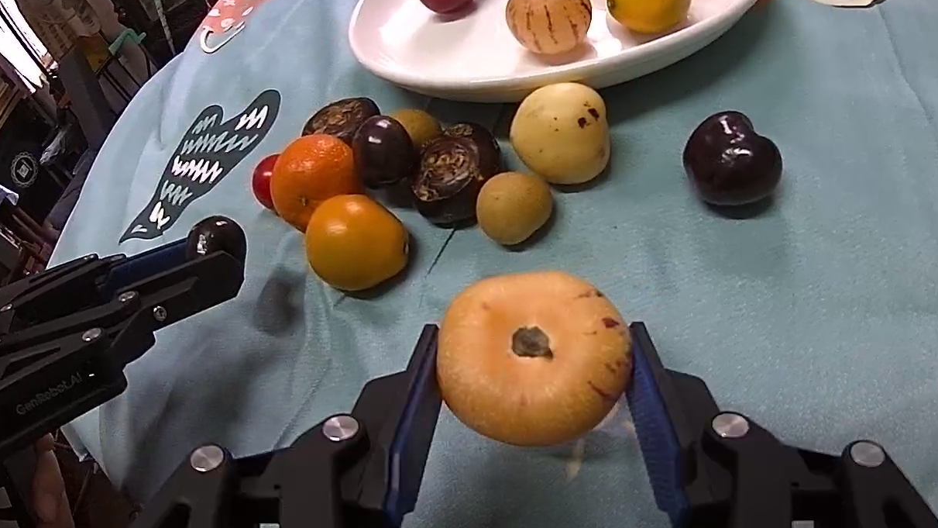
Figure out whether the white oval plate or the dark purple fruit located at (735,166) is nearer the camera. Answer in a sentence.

Pretty sure it's the dark purple fruit.

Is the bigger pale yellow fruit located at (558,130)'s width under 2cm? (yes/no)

no

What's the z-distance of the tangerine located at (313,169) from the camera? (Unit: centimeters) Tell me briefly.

18.5cm from the camera.

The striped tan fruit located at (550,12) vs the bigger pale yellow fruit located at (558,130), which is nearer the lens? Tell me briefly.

Closer: the bigger pale yellow fruit

